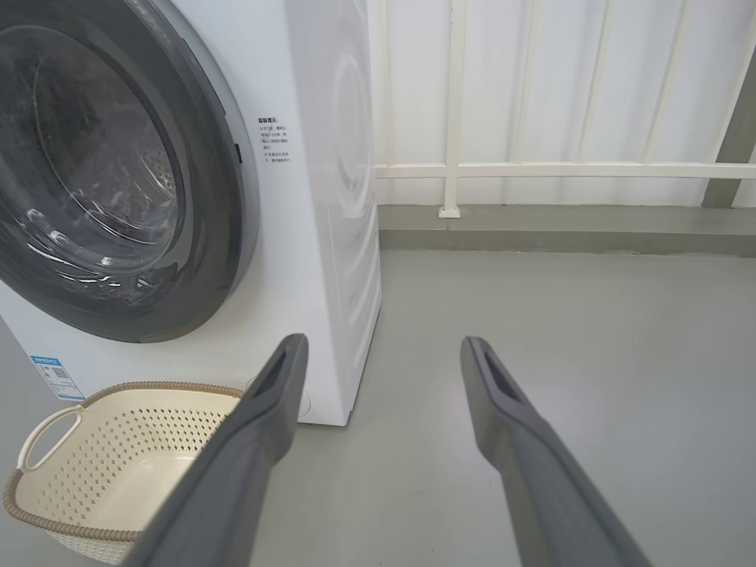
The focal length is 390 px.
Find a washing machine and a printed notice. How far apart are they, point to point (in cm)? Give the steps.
Washing machine: pixel (132, 132), depth ≈ 49.9 cm
Printed notice: pixel (272, 131), depth ≈ 40.4 cm
Difference across the image ≈ 21.0 cm
Depth difference = 49.9 − 40.4 = 9.5 cm
Straight-line distance = √(difference across the image² + depth difference²) = √(21.0² + 9.5²) = 23.0 cm
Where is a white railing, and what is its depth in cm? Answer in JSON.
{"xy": [636, 168], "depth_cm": 111.9}
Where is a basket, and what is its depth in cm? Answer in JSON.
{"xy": [94, 489], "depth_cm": 55.0}
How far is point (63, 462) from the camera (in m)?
0.513
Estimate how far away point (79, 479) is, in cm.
53.3
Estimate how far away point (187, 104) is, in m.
0.363
